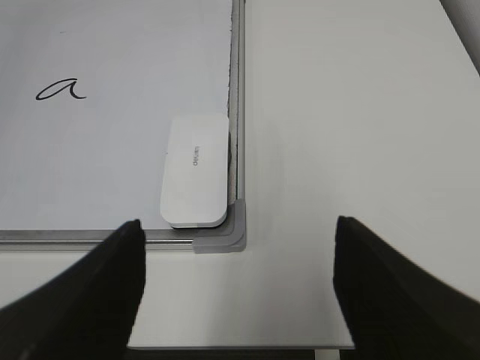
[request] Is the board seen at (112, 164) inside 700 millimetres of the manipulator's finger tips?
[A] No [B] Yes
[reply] B
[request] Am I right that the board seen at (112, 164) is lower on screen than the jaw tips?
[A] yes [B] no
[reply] B
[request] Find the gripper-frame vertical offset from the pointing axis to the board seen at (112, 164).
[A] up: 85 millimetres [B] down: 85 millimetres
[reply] B
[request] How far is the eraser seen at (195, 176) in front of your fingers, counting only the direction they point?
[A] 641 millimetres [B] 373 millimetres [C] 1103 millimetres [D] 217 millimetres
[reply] D
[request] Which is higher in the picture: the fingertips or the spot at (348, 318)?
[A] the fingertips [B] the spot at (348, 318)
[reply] A
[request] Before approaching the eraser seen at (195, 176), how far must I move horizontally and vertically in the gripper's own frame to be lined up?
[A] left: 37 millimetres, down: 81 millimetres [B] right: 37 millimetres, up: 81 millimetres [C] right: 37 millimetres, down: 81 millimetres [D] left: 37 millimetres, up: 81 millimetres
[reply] A
